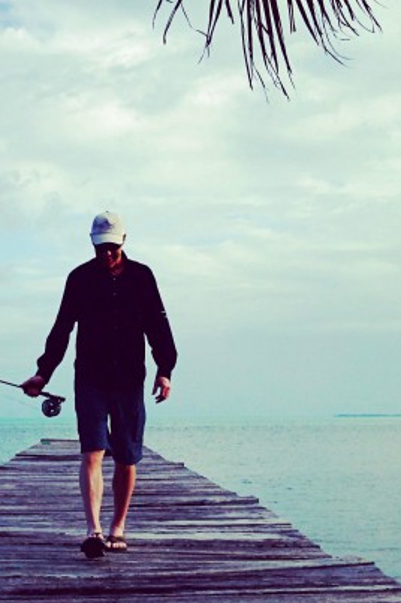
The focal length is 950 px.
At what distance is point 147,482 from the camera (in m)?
11.6

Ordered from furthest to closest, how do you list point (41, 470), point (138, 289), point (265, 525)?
point (41, 470), point (265, 525), point (138, 289)

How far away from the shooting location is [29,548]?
19.8 ft

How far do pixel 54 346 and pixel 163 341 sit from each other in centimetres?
64

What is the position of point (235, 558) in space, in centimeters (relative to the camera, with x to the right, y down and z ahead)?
(21, 158, 578)

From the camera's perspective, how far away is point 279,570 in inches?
208

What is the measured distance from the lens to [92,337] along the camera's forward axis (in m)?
5.38

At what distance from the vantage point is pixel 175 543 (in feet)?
20.8

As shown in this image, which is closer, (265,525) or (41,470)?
(265,525)

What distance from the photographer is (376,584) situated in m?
4.80

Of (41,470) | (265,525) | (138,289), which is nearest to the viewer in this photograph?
(138,289)

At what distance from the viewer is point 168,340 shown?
5.58 metres

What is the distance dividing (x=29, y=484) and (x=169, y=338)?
641cm

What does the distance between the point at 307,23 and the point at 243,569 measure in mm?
3794

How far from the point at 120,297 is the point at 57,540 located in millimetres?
2031

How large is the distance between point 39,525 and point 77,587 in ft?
8.93

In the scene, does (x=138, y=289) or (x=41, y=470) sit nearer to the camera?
(x=138, y=289)

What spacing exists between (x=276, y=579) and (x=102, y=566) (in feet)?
3.34

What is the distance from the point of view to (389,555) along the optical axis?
1687 cm

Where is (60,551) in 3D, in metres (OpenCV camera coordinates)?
(-0.89, 1.59, 5.92)

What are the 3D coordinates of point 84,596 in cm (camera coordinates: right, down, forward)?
(-56, 141, 445)

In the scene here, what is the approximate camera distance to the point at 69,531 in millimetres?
6920
